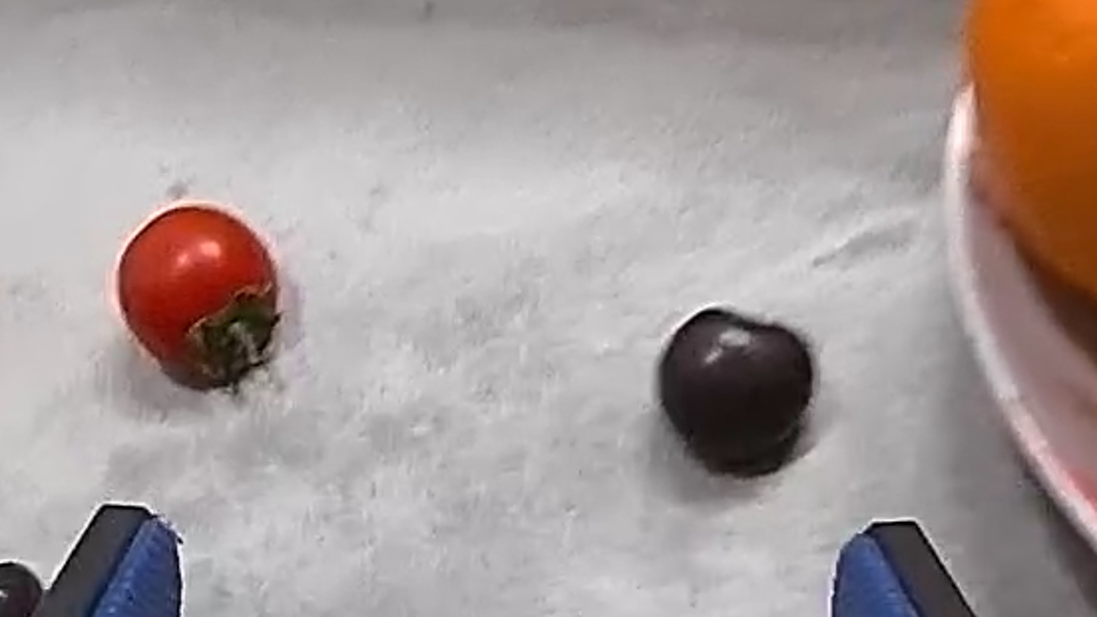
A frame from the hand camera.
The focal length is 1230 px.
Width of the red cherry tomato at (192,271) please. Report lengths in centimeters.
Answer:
3.4 centimeters
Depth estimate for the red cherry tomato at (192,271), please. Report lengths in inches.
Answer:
8.8 inches
